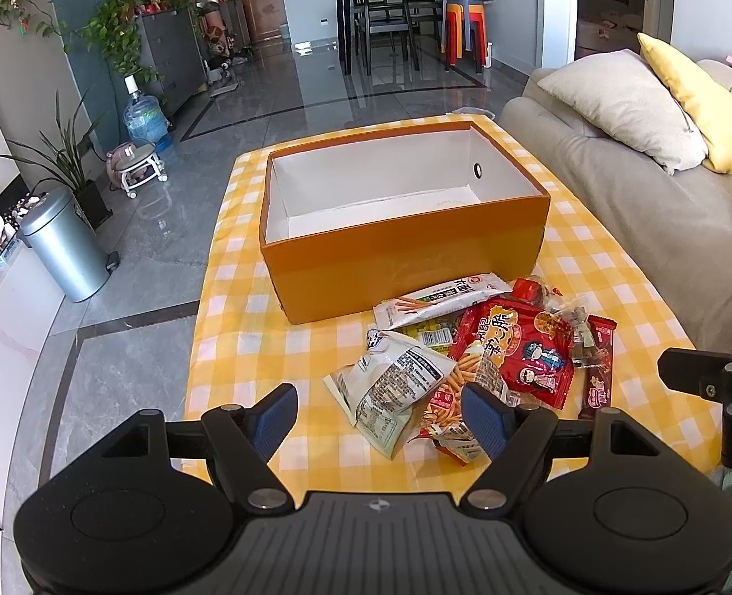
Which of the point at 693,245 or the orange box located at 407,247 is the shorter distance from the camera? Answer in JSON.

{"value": "orange box located at 407,247"}

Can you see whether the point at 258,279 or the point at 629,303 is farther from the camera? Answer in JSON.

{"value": "point at 258,279"}

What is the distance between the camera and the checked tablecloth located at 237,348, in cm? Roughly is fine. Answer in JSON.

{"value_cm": 39}

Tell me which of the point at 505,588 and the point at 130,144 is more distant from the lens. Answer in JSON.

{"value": "point at 130,144"}

